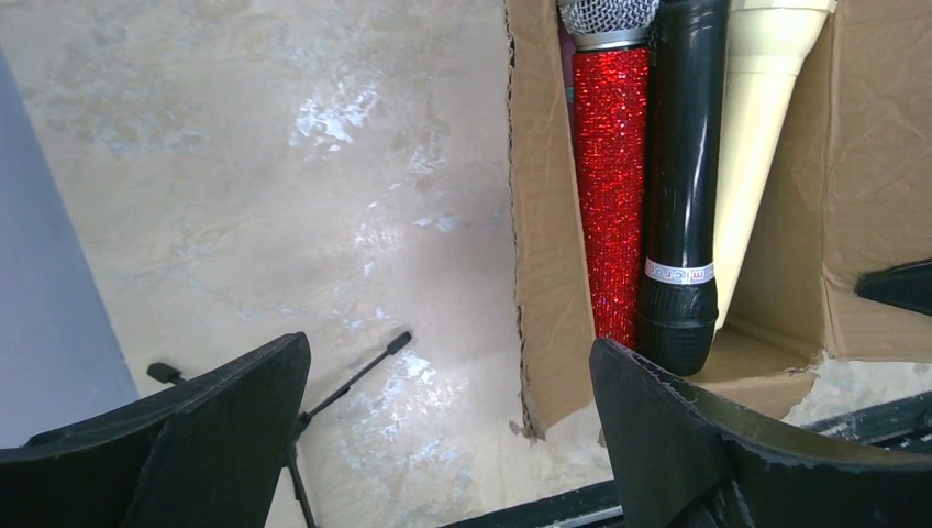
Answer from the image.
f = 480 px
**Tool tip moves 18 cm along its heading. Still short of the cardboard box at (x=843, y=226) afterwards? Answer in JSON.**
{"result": false}

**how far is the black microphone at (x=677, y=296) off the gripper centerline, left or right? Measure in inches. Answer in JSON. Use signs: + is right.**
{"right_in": 5}

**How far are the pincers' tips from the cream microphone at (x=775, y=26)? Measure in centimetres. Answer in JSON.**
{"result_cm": 23}

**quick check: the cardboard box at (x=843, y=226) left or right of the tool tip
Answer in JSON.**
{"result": "right"}

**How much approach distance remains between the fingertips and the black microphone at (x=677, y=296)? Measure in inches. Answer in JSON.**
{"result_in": 3}

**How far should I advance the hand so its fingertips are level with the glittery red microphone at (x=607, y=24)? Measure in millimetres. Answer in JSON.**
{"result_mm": 158}

